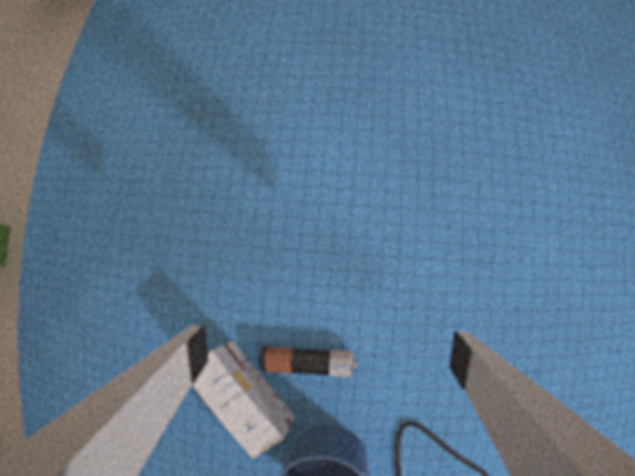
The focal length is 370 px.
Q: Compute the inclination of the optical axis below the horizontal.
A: around 81°
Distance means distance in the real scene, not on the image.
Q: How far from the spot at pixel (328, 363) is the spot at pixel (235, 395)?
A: around 5.1 cm
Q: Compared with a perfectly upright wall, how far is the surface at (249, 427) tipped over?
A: around 90°
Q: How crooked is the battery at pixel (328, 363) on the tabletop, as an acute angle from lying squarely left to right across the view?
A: around 2°
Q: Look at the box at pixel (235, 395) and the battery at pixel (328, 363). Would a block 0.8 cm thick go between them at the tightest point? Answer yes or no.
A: no
